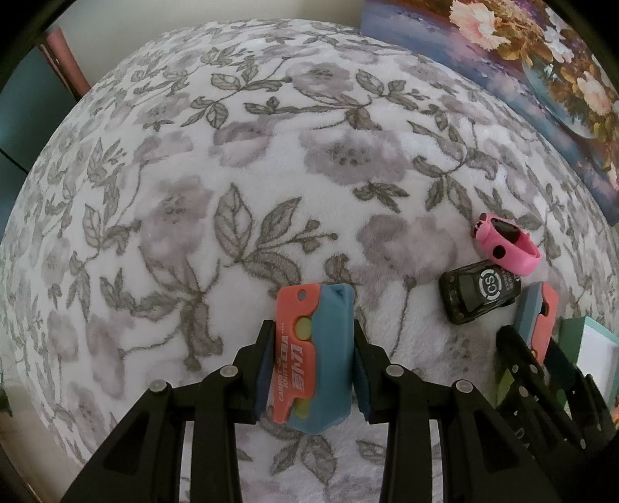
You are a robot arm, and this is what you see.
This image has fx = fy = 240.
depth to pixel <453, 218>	140mm.
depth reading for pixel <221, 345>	122mm.
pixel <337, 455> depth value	106mm.
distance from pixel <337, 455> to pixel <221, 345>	95mm.
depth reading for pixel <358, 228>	138mm.
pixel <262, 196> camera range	143mm.
